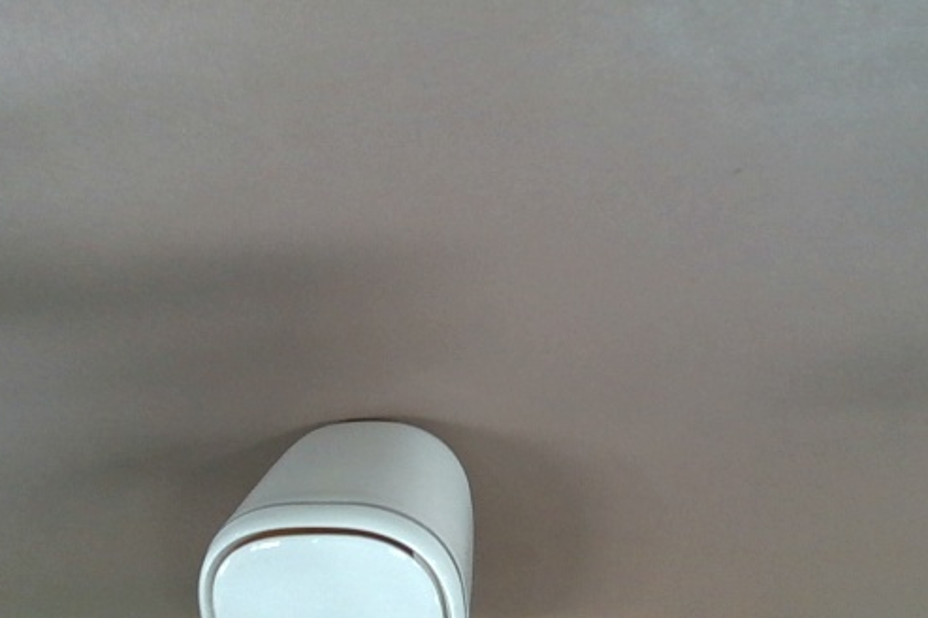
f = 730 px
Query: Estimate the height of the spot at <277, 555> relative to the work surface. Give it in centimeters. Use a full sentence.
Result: Measured up from the work surface, the spot at <277, 555> is at 13.6cm.
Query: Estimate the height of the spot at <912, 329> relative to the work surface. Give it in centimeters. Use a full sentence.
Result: Relative to the work surface, the height of the spot at <912, 329> is 0.0cm.
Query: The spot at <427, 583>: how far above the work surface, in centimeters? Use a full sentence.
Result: Measured up from the work surface, the spot at <427, 583> is at 13.4cm.
